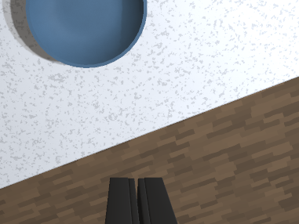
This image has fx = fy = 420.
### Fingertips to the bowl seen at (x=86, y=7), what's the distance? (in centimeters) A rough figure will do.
27 centimetres.

